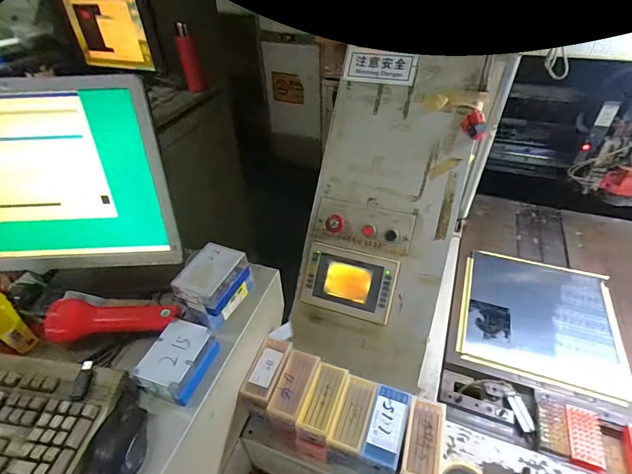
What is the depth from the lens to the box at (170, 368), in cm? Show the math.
Edges: (200, 325), (154, 395)
True span across the line of sight ≈ 13.2 cm
Apparent span = √((200 - 154)² + (395 - 325)²) = 84 px
Focal length ≈ 360 px
Distance from the camera = focal length · true span / apparent span = 360 · 13.2 / 84 = 56.6 cm
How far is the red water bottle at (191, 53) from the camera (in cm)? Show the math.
Edges: (178, 21), (198, 93)
True span across the line of sight ≈ 26.3 cm
Apparent span = √((198 - 178)² + (93 - 21)²) = 75 px
Distance from the camera = focal length · true span / apparent span = 360 · 26.3 / 75 = 126.2 cm
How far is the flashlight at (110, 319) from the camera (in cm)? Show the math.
Edges: (44, 317), (179, 317)
True span across the line of sight ≈ 23.1 cm
Apparent span = 179 - 44 = 135 px
Distance from the camera = focal length · true span / apparent span = 360 · 23.1 / 135 = 61.6 cm
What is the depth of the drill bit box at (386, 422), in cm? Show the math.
Edges: (397, 389), (378, 464)
True span across the line of sight ≈ 13.1 cm
Apparent span = √((397 - 378)² + (464 - 389)²) = 77 px
Distance from the camera = focal length · true span / apparent span = 360 · 13.1 / 77 = 61.2 cm
